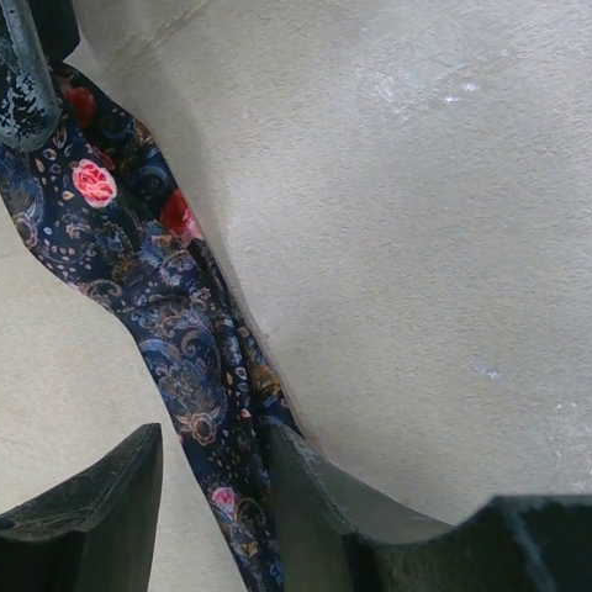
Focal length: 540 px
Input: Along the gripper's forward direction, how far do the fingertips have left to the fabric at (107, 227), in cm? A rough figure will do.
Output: 3 cm
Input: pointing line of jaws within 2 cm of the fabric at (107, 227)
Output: No
